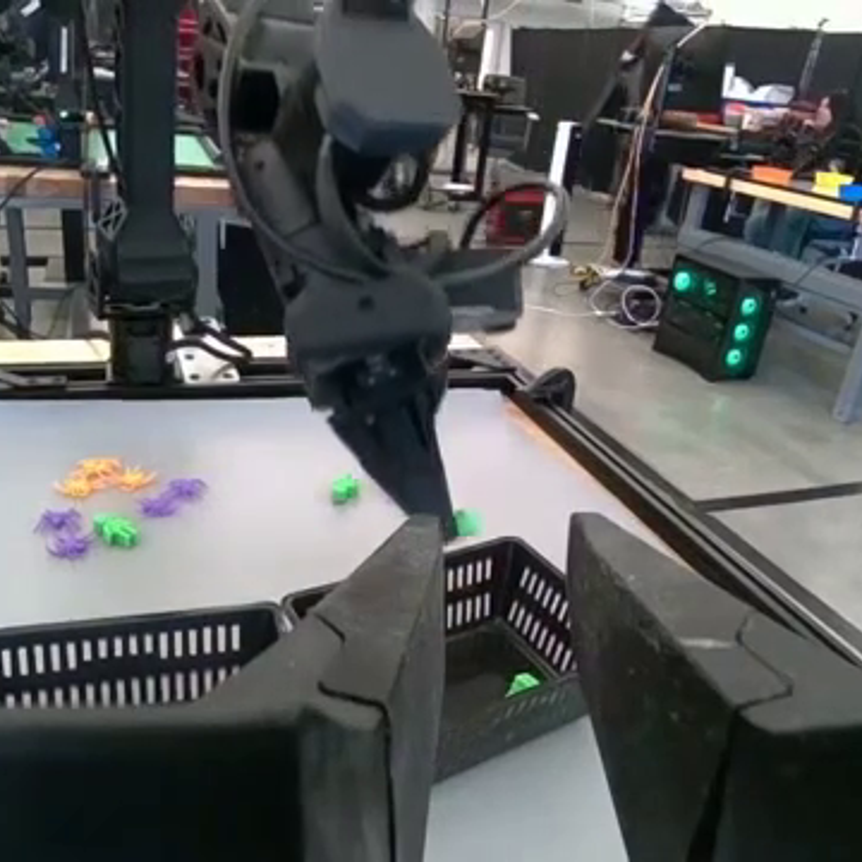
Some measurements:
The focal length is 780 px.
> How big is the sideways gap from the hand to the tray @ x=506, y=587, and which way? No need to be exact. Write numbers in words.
right by thirty-six millimetres
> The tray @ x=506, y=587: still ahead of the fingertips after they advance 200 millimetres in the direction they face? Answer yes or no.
yes
